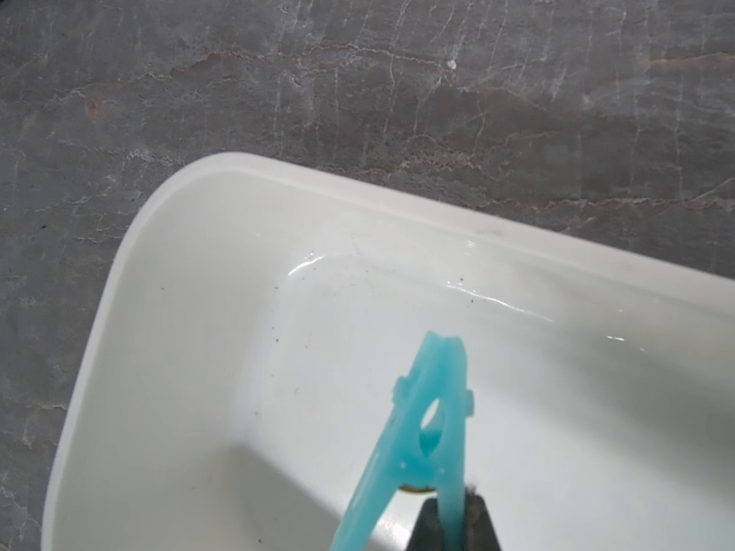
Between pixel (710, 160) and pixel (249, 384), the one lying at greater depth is pixel (249, 384).
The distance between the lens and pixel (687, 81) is 4.8 in.
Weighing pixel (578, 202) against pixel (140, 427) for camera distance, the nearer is pixel (578, 202).
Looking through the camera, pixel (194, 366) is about 7.1 in away.
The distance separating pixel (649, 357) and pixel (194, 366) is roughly 6.7 in.
